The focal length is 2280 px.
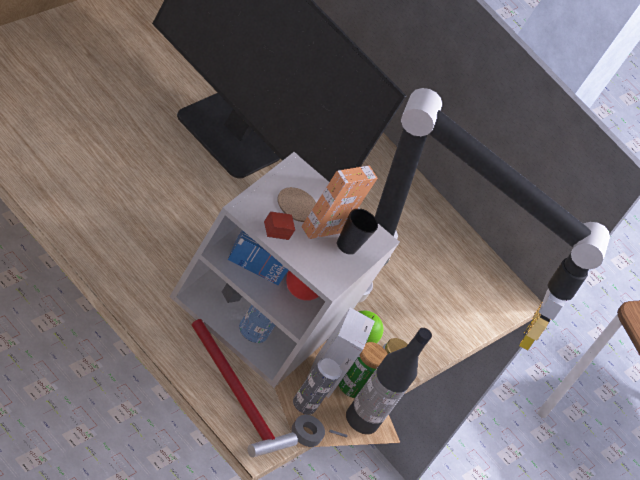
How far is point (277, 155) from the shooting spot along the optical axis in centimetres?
508.8

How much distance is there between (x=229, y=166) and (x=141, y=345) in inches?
23.93

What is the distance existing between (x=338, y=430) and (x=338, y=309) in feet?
0.838

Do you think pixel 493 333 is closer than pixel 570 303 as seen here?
Yes

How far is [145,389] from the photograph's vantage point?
5.570 m

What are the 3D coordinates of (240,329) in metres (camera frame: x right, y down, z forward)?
(-0.166, 0.187, 4.765)

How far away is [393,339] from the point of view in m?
4.804

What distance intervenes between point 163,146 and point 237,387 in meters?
0.676

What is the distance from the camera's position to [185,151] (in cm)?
507.8

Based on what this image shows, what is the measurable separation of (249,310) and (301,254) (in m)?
0.223

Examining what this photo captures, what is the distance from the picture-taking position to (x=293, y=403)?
4.713 metres

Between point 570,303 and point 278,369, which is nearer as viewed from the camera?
point 278,369

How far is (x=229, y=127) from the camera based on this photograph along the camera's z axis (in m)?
5.168

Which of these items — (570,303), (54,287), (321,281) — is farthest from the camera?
(570,303)

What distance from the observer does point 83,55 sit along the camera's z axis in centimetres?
514.1

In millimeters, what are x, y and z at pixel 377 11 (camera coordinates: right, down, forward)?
(134, -533, 5304)

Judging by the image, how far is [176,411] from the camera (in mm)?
5567
